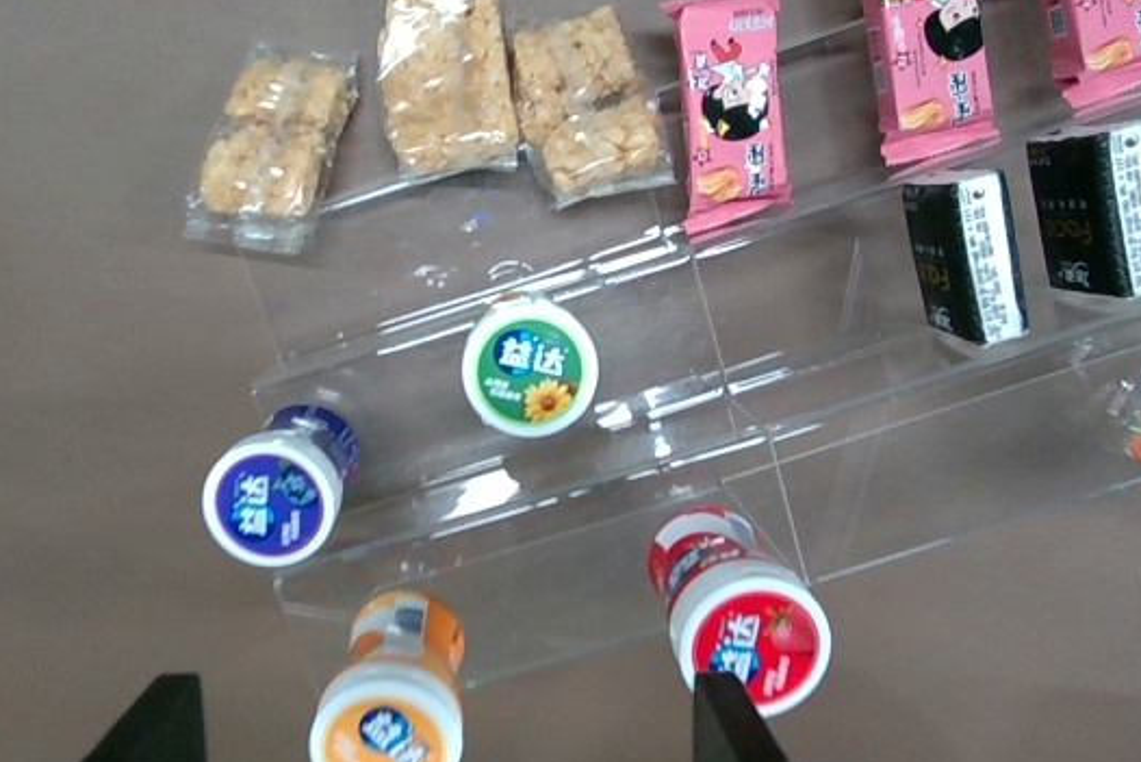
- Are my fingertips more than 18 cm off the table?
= Yes
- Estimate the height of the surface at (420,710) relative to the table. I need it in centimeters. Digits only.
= 23.2
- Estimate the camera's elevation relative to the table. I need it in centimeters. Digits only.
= 50.4
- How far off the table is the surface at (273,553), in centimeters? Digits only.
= 17.1
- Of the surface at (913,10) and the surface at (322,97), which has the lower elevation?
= surface at (322,97)
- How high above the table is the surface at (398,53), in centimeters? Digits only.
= 2.6
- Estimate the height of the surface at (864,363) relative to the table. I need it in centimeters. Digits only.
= 0.0
